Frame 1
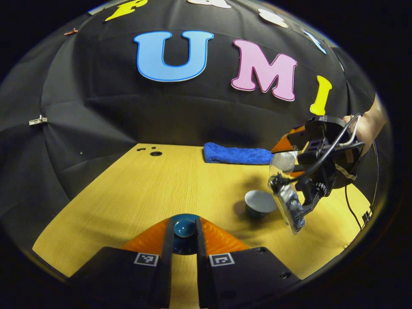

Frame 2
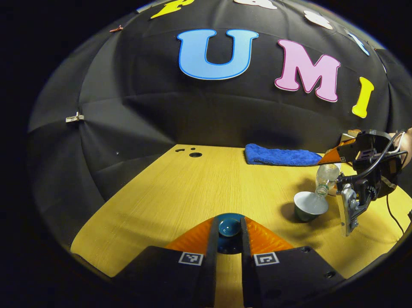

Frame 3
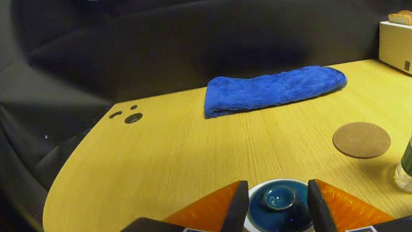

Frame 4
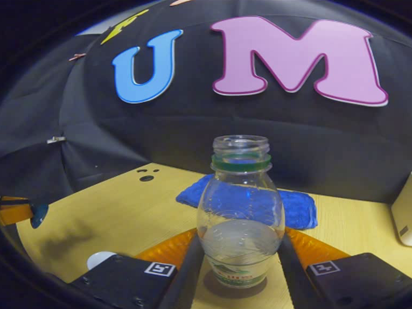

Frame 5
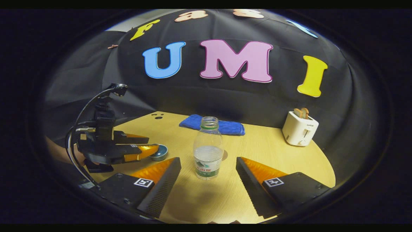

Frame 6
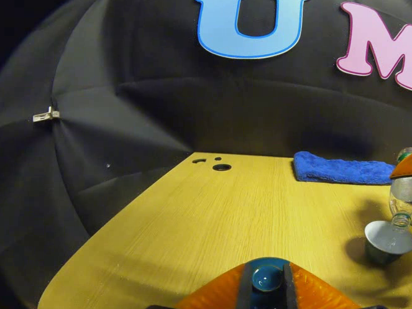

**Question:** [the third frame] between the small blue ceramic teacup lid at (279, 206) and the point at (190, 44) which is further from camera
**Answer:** The point at (190, 44).

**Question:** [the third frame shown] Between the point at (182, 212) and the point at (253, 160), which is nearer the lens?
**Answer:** The point at (182, 212).

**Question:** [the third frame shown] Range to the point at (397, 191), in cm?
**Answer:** 13.5 cm.

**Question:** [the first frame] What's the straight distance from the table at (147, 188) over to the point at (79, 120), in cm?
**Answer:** 52.1 cm.

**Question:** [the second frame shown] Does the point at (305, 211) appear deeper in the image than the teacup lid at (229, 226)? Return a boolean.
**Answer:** True

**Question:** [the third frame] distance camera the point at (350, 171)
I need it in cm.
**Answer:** 19.8 cm.

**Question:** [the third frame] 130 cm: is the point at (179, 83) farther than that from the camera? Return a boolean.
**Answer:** False

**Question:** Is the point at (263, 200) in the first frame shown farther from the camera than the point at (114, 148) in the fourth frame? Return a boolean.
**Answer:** False

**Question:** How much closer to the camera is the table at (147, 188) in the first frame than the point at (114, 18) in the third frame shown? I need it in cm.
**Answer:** 9.3 cm.

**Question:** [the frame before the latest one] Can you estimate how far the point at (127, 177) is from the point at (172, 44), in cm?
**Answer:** 87.5 cm.

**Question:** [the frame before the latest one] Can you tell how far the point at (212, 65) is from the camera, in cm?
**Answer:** 65.1 cm.

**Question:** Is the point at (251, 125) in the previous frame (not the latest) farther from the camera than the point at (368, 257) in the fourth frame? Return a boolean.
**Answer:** True

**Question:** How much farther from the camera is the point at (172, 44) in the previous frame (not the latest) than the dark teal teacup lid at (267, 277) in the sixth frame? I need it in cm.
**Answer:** 54.2 cm.

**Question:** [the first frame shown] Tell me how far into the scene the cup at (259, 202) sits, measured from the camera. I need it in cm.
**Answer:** 26.8 cm.

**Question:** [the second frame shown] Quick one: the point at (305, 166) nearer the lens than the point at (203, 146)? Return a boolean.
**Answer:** True

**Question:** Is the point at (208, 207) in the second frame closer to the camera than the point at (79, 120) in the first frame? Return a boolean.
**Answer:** True

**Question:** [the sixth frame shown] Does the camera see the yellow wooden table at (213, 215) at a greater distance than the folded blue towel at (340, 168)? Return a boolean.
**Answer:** False

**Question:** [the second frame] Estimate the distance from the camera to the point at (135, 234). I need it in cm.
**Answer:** 17.8 cm.

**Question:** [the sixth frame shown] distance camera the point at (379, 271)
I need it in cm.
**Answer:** 13.4 cm.

